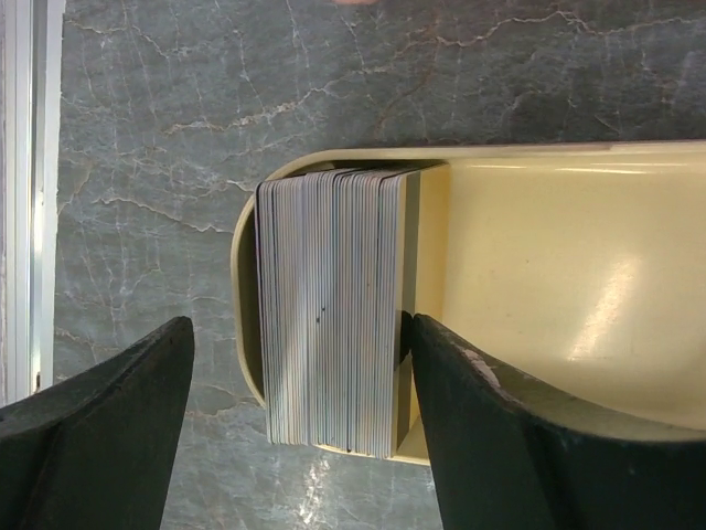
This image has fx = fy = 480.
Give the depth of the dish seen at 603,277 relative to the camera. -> 16.2 cm
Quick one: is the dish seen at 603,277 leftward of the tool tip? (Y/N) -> N
